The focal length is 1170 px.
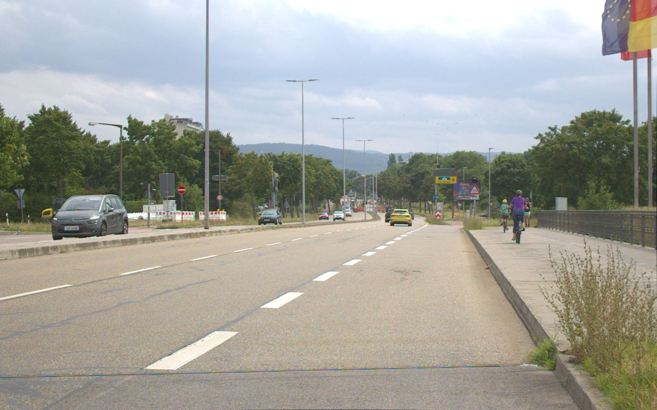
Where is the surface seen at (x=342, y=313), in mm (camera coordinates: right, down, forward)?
(210, 1484, 15466)

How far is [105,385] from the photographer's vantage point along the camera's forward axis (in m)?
8.99

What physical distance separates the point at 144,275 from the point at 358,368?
1211 cm

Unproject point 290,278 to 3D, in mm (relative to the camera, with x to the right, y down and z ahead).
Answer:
(-684, 1463, 22103)

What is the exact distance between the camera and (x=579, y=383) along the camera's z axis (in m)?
9.13

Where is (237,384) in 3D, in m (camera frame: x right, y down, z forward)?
(-0.71, 1.46, 9.39)

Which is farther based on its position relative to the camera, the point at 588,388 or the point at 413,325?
the point at 413,325

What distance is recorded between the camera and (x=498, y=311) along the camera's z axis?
16489 millimetres

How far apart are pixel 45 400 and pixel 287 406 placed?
1752 millimetres

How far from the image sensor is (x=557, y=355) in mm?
10641

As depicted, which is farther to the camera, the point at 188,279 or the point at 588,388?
the point at 188,279

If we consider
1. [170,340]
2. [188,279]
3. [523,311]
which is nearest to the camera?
[170,340]

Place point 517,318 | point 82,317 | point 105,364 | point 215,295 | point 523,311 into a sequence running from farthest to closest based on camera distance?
point 215,295 > point 523,311 > point 517,318 > point 82,317 > point 105,364

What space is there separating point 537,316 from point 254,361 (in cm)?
473

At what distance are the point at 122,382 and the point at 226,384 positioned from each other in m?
0.84

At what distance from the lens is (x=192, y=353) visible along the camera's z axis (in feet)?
37.2

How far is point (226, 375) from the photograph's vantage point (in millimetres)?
9891

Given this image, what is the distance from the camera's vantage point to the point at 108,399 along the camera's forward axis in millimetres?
8612

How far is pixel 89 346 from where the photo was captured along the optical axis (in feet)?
37.3

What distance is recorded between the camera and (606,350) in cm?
881

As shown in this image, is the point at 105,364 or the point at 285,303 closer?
the point at 105,364

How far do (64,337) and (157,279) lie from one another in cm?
878

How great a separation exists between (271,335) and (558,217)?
185ft
